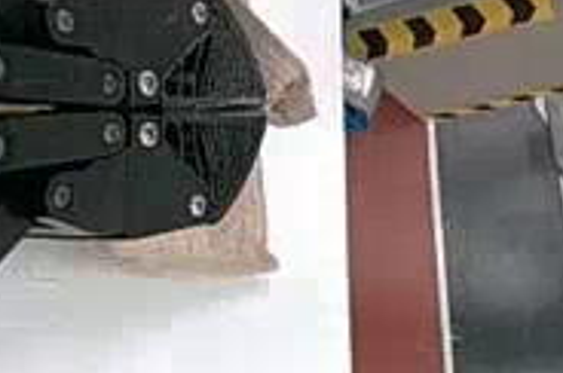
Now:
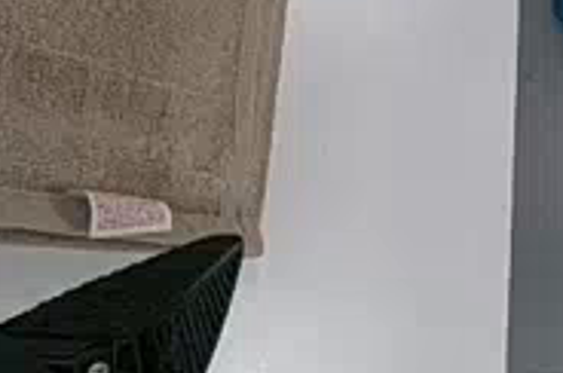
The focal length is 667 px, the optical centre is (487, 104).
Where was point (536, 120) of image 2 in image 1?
hidden
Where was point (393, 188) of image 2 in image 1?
[270, 279]
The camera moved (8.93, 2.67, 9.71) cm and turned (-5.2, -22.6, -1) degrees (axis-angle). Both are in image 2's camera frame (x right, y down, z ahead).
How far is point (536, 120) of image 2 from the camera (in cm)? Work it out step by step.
Same point in image 1: hidden, so can't triangulate
Estimated depth ~ 197.9 cm
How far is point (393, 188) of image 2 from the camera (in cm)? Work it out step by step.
Same point in image 1: (270, 279)
Lens distortion: small
Corrected for the turn = (270, 279) rotated by (5.2, 22.6, 1) degrees = (540, 207)
Parallax in x = 540 - 393 = 147 px
Pixels from centre = 540 - 487 = 53 px
Depth = (focal length * move right - pixels from centre * move ahead) / parallax = (667 * 8.93 - 53 * 9.71) / 147 = (5956.31 - 514.63) / 147 = 5441.68 / 147 = 37.0 cm
